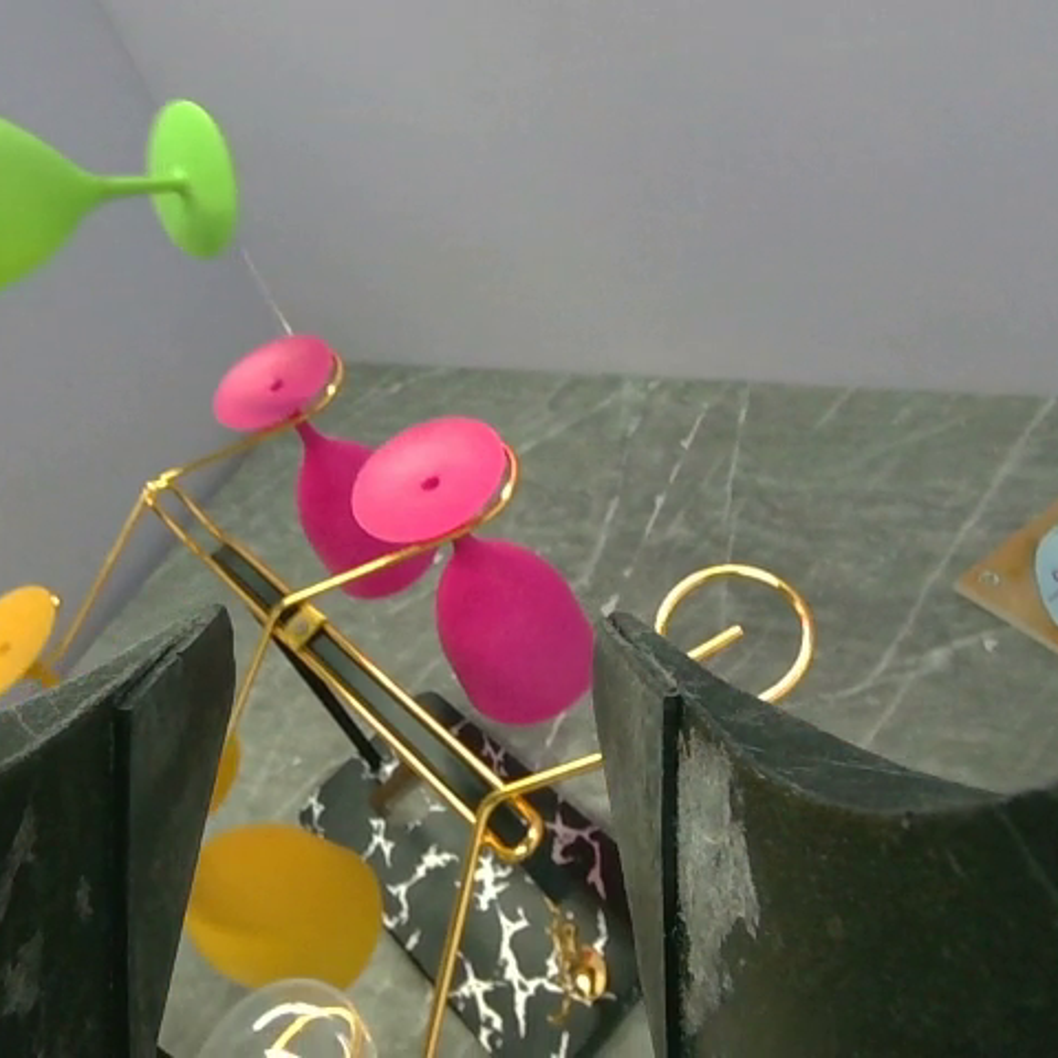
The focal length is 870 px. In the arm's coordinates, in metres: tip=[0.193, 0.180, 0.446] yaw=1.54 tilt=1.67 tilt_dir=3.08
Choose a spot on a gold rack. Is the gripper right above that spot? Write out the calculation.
Gold rack: at (364, 684)
Where the gripper would land: below the picture
Gap right in the picture ≈ -0.093 m
Gap up in the picture ≈ 0.115 m
Picture right, in the arm's axes = (cos(yaw), sin(yaw)) = (cos(1.54), sin(1.54)) = (0.031, 1.000)
Picture up, in the arm's axes = (-sin(yaw), cos(yaw)) = (-1.000, 0.031)
Move = gap right × picture right + gap up × picture up = -0.093 × (0.031, 1.000) + 0.115 × (-1.000, 0.031) = (-0.118, -0.089) m
Goal = tip + move = (0.193, 0.180) + (-0.118, -0.089) = (0.075, 0.091) m
Distance to move = √((-0.118)² + (-0.089)²) = 0.148 m
Lined up (within 0.02 m)? 0.148 ≥ 0.02, so no
